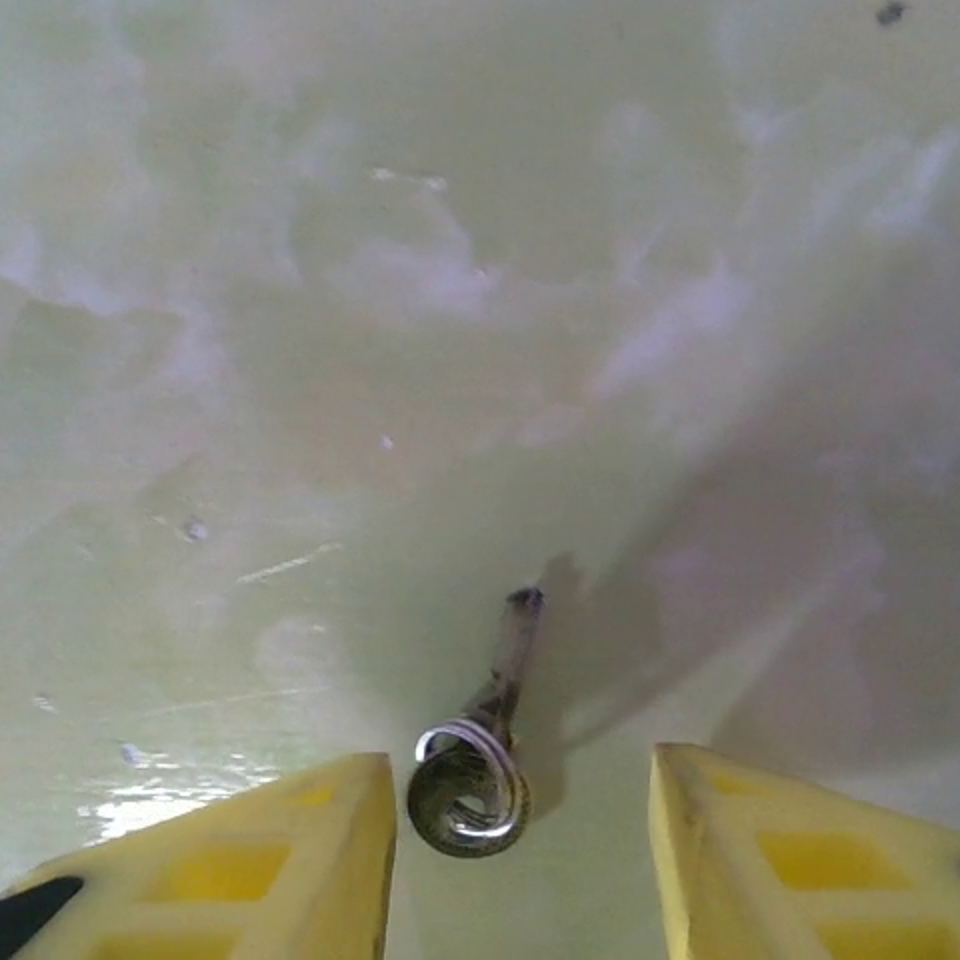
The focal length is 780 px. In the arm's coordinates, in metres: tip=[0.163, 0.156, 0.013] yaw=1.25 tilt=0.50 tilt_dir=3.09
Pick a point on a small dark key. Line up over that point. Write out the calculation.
Small dark key: pixel (473, 771)
Going straight down, the gripper lands at: (522, 786)
Offset right in the image ≈ -0.005 m
Offset up in the image ≈ 0.003 m
Image right, in the arm's axes = (cos(yaw), sin(yaw)) = (cos(1.25), sin(1.25)) = (0.315, 0.949)
Image up, in the arm's axes = (-sin(yaw), cos(yaw)) = (-0.949, 0.315)
Move = offset right × image right + offset up × image up = -0.005 × (0.315, 0.949) + 0.003 × (-0.949, 0.315) = (-0.004, -0.004) m
New position = tip + move = (0.163, 0.156) + (-0.004, -0.004) = (0.159, 0.152) m
Distance to move = √((-0.004)² + (-0.004)²) = 0.006 m
Lined up before the move (within 0.02 m)? 0.006 < 0.02, so yes
